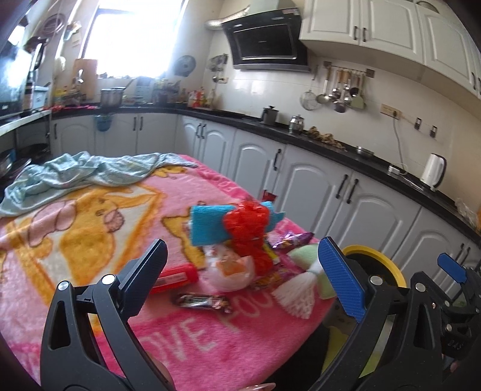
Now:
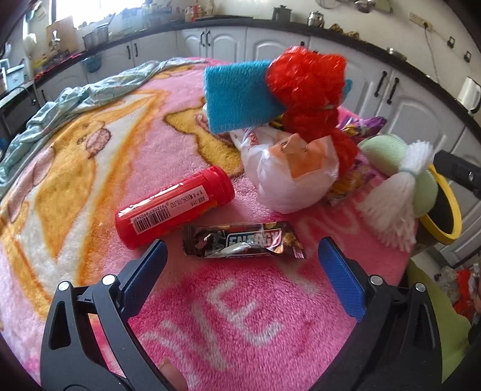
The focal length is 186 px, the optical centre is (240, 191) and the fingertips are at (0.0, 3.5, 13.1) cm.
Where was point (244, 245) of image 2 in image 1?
[200, 303]
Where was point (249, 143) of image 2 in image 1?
[210, 254]
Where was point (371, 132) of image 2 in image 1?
[303, 242]
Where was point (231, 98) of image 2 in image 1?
[204, 229]
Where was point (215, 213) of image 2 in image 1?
[189, 286]
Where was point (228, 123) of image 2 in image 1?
[201, 242]
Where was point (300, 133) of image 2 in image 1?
[237, 252]
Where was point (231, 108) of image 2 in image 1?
[203, 234]
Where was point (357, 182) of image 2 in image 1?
[276, 278]
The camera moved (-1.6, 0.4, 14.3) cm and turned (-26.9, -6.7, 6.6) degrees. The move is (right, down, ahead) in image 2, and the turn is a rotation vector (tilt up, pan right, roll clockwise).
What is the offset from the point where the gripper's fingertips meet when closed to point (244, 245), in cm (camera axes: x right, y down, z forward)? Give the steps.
Match in image 1: (200, 303)
Lens distortion: too large to triangulate
Estimated depth ≈ 12.1 cm
Right of the camera = (x - centre x) * depth / focal length = (244 - 240) * 12.1 / 186 = 0.3 cm
Down from the camera = (y - centre y) * depth / focal length = (245 - 191) * 12.1 / 186 = 3.5 cm
From the fingertips = (right, down, depth) - fingertips = (0.3, 3.5, 12.1) - (0.0, 3.5, 13.1) = (0.3, 0.0, -1.0) cm
Between the fingers? yes
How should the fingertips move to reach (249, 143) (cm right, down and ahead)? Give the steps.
Match in image 1: (210, 254)
Lens distortion: too large to triangulate
Estimated depth ≈ 15.4 cm
Right of the camera = (x - centre x) * depth / focal length = (249 - 240) * 15.4 / 186 = 0.7 cm
Down from the camera = (y - centre y) * depth / focal length = (143 - 191) * 15.4 / 186 = -4.0 cm
From the fingertips = (right, down, depth) - fingertips = (0.7, -4.0, 15.4) - (0.0, 3.5, 13.1) = (0.7, -7.5, 2.3) cm
Between the fingers? no
